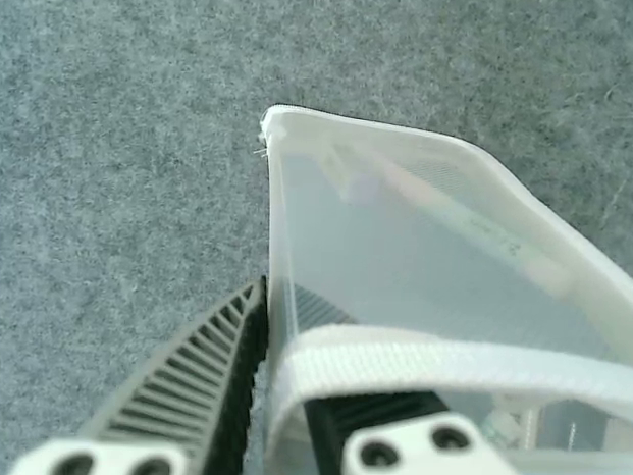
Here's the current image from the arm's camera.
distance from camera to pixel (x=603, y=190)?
287 millimetres.
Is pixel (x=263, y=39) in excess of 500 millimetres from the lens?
No.
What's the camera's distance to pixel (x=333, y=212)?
260 millimetres.
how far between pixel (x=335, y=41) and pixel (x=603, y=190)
189 millimetres.
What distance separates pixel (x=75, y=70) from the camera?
257 millimetres.
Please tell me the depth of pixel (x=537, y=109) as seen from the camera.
282 millimetres.
